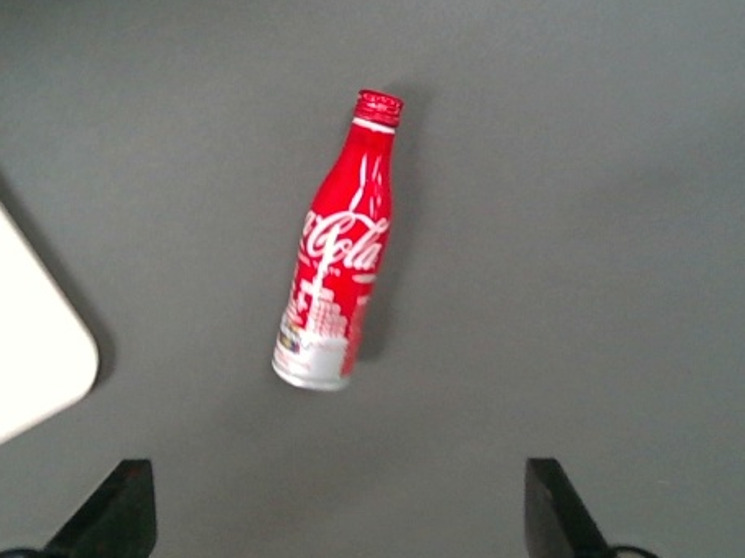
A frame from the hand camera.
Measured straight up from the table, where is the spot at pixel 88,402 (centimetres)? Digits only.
0
